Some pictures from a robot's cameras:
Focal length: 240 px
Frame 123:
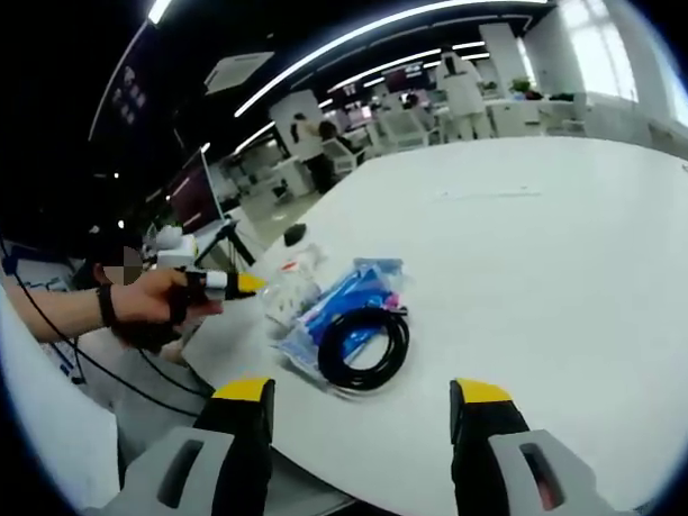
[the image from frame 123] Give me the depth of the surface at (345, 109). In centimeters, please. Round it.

The depth is 328cm.

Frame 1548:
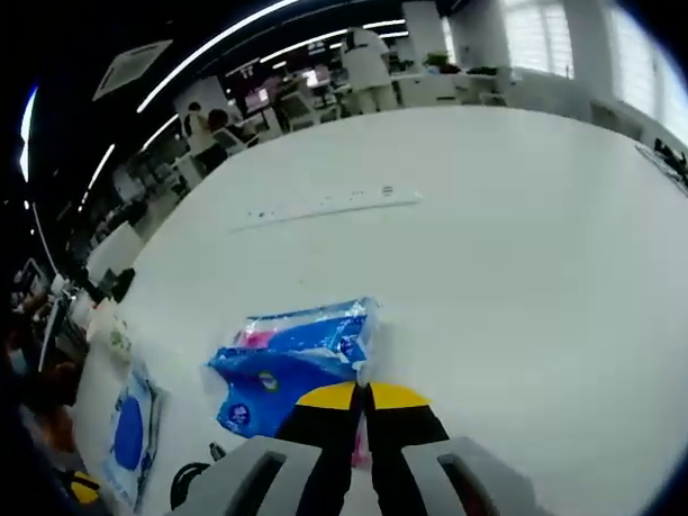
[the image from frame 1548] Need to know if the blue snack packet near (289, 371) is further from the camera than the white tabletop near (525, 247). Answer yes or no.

No

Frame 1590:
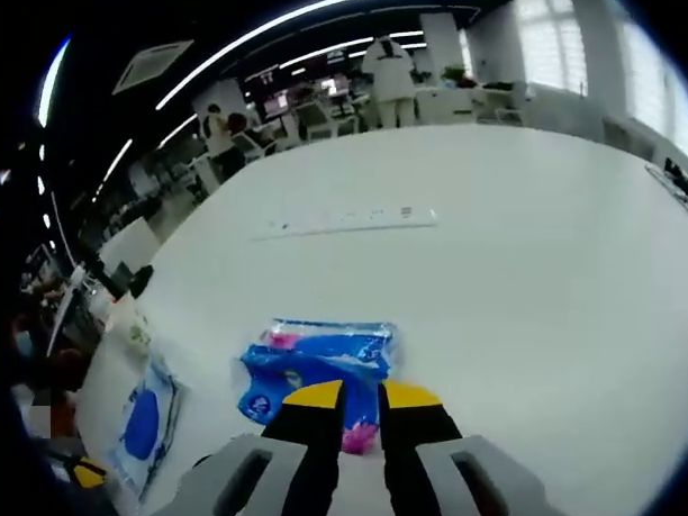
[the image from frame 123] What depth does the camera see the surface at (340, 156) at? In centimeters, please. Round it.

It's about 290cm away.

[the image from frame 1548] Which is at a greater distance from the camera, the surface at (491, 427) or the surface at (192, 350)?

The surface at (192, 350) is the more distant one.

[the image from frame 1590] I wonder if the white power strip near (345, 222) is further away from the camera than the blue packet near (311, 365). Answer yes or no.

Yes

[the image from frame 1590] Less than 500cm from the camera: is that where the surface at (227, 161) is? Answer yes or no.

Yes

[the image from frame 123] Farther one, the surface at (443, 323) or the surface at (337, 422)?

I'd go with the surface at (443, 323).

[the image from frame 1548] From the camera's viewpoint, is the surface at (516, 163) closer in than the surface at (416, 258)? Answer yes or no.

No

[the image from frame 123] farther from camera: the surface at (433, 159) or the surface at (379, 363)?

The surface at (433, 159), it's more distant.

